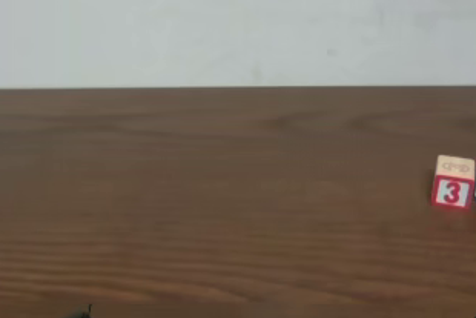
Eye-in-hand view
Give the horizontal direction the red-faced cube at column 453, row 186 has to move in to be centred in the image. left
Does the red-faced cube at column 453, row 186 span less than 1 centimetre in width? no
